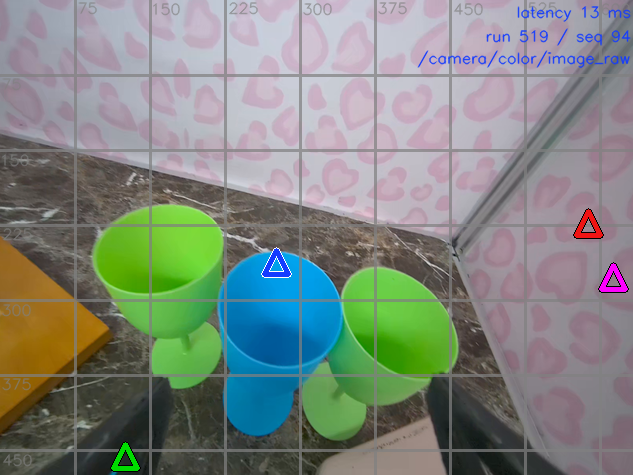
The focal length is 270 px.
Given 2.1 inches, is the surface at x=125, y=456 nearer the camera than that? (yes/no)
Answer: no
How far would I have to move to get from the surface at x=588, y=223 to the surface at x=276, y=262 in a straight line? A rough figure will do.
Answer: Best guess: 18 inches.
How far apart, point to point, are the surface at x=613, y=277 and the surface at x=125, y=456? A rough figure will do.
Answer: That's roughly 20 inches.
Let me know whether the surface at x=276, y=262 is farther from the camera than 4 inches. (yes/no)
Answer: yes
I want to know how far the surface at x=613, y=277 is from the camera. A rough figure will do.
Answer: I'd estimate 14 inches.
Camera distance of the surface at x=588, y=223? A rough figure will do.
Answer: It's 15 inches away.
